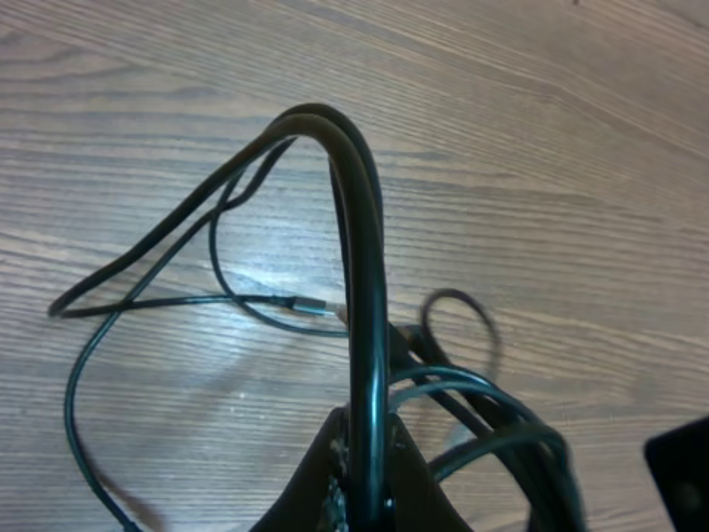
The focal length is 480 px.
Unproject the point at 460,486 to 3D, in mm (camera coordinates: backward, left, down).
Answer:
(-367, -82, 171)

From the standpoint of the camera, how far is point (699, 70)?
543mm

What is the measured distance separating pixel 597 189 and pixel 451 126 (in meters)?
0.170

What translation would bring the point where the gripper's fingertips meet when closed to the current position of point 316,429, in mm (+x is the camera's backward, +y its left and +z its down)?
(-238, 29, 79)

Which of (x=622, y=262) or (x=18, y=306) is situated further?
(x=622, y=262)

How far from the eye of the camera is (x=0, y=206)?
285 millimetres

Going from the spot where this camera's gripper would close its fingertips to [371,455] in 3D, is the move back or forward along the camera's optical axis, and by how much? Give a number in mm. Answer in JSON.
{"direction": "back", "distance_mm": 27}

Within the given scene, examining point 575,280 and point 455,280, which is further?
point 575,280

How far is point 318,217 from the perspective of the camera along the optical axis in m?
0.353

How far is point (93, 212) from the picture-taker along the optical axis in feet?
0.989

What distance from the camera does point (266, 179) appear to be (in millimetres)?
343

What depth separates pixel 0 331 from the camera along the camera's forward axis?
0.909ft

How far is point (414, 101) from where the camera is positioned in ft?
1.298

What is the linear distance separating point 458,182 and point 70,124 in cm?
28.2

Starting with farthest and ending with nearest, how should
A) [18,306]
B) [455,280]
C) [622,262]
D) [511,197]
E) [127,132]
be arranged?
[622,262], [511,197], [455,280], [127,132], [18,306]

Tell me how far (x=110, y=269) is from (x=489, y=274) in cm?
28.3

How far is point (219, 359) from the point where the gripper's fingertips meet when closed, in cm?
24.1

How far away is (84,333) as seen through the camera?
0.956 feet

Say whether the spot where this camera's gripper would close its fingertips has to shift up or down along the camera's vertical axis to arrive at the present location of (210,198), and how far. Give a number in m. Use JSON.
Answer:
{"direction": "up", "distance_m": 0.079}

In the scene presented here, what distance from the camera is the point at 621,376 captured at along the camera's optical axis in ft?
1.443

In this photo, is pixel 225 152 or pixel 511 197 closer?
pixel 225 152

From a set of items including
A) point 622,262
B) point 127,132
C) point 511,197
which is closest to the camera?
point 127,132

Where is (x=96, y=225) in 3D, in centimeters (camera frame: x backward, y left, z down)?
(-30.1, 15.8, -2.5)

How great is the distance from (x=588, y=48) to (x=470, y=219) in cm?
24.6

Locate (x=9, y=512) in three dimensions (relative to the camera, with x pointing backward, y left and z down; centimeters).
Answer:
(-26.8, 18.8, 13.5)

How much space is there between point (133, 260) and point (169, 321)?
0.143 feet

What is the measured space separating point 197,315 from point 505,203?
0.270 metres
